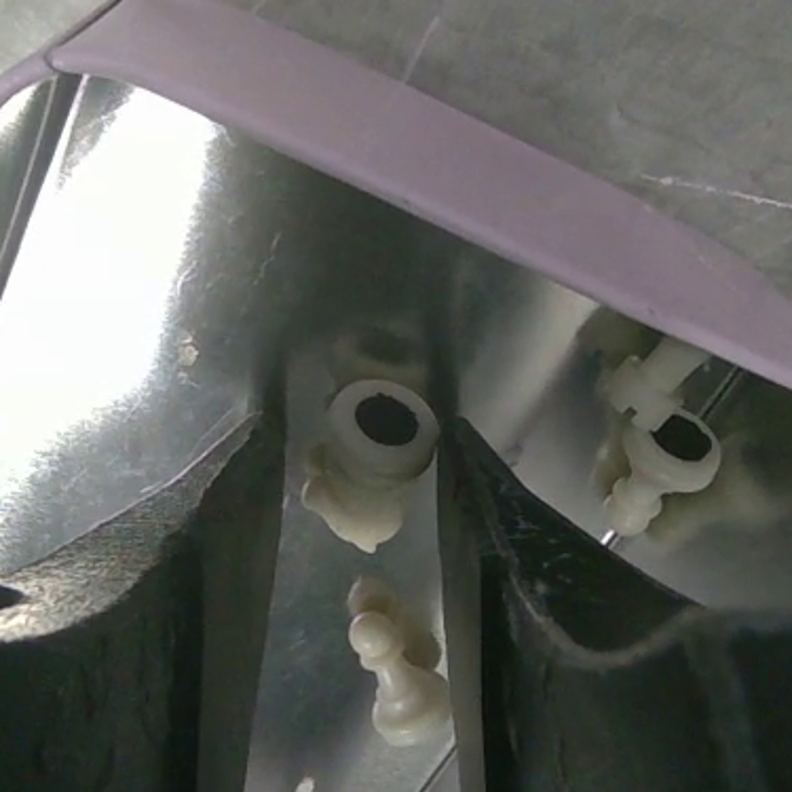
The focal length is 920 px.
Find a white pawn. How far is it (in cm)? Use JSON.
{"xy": [412, 710], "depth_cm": 16.3}
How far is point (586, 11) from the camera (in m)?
0.128
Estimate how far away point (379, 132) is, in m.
0.096
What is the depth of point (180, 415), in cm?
14.9
